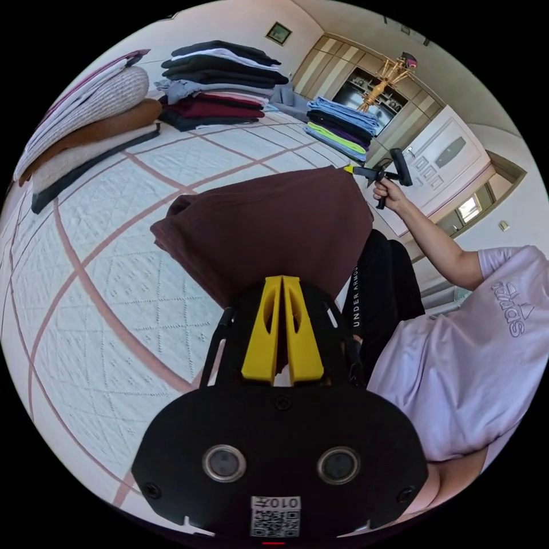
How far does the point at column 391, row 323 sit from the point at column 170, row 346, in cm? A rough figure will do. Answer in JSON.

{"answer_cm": 46}

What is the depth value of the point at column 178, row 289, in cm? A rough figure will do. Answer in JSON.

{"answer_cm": 16}

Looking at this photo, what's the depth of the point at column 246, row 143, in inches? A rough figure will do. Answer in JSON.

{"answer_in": 14}

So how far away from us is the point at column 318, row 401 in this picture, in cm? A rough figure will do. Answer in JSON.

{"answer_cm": 5}

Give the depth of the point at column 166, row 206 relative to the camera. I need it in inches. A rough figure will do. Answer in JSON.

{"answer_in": 8}

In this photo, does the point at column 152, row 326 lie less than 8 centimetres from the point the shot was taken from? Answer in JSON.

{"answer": false}

